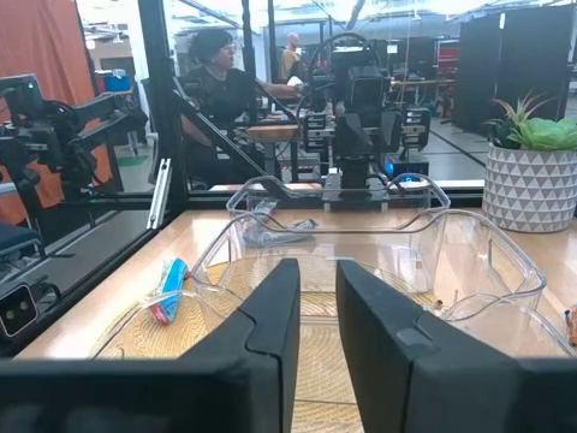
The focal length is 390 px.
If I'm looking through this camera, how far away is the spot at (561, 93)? 3.69 m.
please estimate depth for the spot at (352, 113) 0.55 m.
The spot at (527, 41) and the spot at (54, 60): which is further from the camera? The spot at (527, 41).
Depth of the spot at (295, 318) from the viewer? 0.08 m.
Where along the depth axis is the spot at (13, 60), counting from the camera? 2.01 m.
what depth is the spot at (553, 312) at 0.40 m.
